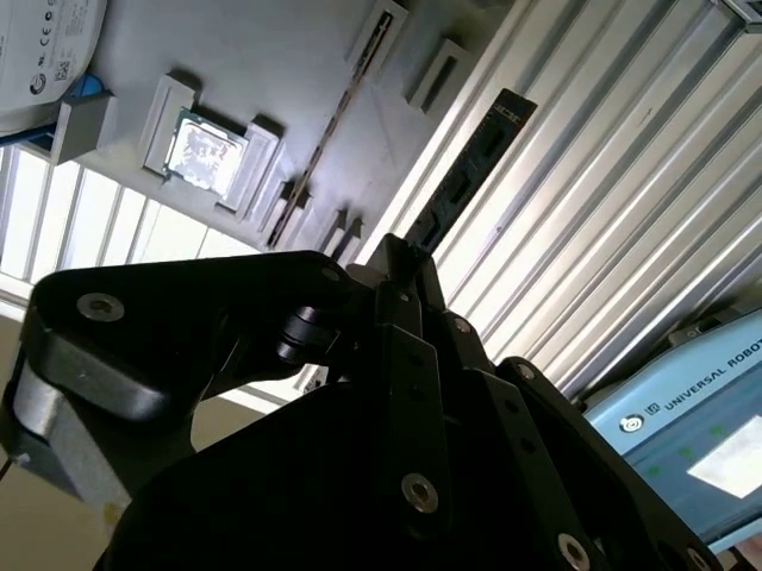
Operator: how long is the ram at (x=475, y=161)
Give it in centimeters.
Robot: ~5.2 cm.
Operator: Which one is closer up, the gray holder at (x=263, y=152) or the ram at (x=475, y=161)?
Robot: The ram.
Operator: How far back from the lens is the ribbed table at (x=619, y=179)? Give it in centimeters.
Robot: ~28.0 cm.
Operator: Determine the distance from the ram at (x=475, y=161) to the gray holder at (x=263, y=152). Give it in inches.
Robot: ~6.1 in.
